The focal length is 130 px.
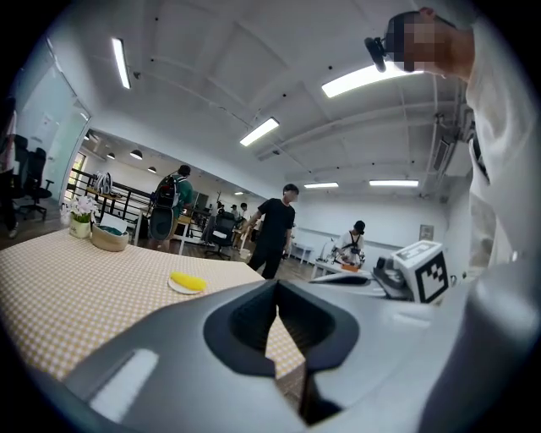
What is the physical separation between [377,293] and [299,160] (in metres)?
4.347

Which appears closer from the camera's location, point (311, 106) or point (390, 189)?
point (311, 106)

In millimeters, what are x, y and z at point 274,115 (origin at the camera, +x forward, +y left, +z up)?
(2569, -27, 2367)

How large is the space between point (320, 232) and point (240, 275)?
4.653 m

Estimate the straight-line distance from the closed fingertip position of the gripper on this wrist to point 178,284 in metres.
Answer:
0.528

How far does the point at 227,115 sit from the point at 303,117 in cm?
198.0

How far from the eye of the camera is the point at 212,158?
3.404m

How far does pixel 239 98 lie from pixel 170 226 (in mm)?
3030

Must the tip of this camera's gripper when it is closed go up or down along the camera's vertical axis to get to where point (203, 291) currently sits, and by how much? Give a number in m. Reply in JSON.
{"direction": "down", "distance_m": 0.256}

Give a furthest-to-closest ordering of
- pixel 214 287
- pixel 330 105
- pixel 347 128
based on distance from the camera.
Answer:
pixel 347 128
pixel 330 105
pixel 214 287

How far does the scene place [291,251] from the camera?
5.493m

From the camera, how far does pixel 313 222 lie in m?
5.201

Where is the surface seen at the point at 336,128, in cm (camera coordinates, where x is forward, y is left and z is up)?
(240.8, -143.0, 196.9)

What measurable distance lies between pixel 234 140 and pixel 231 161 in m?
0.707

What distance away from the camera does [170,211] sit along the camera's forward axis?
1.626m

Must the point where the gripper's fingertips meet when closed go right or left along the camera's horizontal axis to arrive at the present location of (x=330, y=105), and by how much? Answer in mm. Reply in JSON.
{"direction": "right", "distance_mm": 1108}

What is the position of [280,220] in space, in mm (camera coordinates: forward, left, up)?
(1835, -102, -73)

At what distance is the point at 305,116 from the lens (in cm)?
237.1

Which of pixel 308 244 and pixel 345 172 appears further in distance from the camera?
pixel 308 244

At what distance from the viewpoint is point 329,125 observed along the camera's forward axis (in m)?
2.227

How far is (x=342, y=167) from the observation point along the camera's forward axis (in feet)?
11.476

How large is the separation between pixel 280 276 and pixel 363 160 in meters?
3.772

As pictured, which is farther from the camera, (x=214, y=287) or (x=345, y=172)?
(x=345, y=172)

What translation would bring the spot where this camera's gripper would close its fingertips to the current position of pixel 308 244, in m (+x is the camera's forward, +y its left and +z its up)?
(4.973, -1.469, -1.168)

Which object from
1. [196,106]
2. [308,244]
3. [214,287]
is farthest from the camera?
[308,244]

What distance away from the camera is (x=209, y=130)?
10.406 feet

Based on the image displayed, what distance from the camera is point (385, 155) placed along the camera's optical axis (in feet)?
7.838
